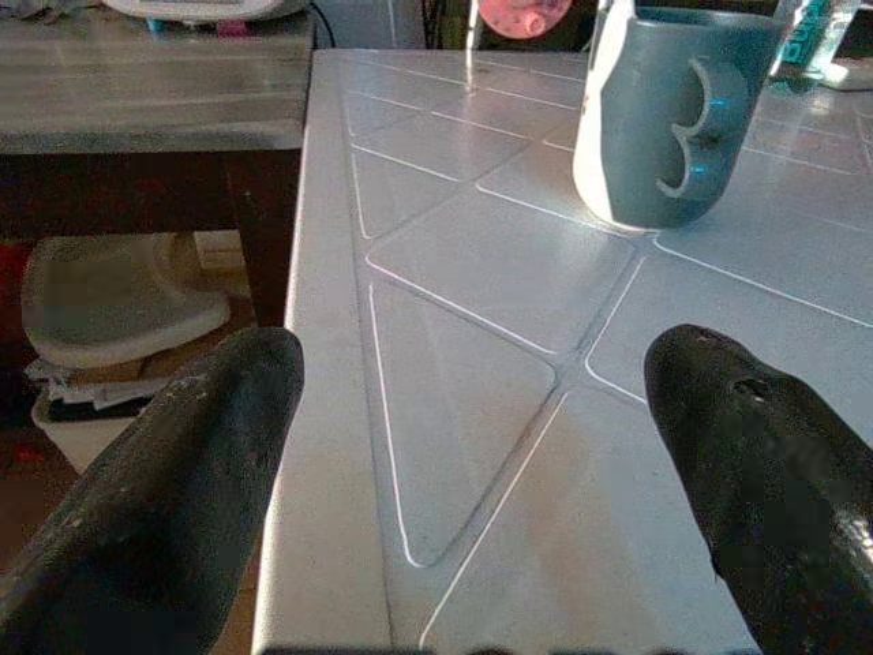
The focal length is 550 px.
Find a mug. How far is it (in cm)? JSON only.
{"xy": [677, 75], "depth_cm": 22.2}
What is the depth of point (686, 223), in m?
0.268
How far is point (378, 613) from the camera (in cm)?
11.7
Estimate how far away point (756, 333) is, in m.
0.215
